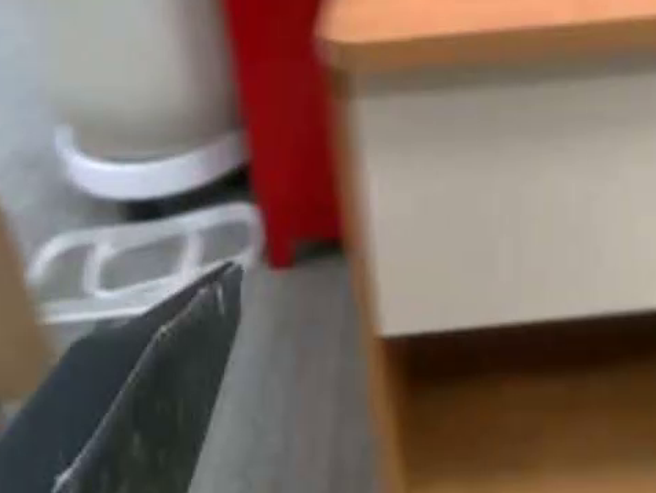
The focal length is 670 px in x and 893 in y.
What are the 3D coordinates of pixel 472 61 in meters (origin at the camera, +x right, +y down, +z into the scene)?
(0.080, -0.077, 0.367)

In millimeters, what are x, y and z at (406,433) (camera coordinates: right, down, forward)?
(81, 142, 680)

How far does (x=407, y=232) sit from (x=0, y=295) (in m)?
0.64

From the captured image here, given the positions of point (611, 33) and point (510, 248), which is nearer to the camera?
point (611, 33)

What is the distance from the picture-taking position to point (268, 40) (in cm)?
90.7

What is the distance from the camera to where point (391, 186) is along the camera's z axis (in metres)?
0.41

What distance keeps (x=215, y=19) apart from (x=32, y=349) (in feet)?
1.38

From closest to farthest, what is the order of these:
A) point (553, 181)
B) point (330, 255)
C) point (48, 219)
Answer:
point (553, 181) → point (330, 255) → point (48, 219)

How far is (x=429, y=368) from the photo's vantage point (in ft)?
2.42

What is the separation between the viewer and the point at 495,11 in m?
0.37

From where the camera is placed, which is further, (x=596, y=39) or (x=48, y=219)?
(x=48, y=219)

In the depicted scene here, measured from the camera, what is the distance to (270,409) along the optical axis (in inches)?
33.28

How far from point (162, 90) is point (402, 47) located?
0.74 metres

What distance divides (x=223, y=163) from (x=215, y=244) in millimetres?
108

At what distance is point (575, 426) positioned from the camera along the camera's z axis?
647 millimetres

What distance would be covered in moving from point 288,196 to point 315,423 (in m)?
0.29

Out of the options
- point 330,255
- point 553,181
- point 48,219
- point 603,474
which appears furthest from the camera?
point 48,219

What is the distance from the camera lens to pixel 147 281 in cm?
105.4

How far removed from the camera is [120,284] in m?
1.06

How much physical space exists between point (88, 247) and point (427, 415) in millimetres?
657

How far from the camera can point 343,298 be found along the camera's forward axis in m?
0.97

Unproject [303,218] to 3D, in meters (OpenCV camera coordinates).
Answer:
(-0.032, -0.031, 1.023)

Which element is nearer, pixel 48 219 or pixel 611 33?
pixel 611 33
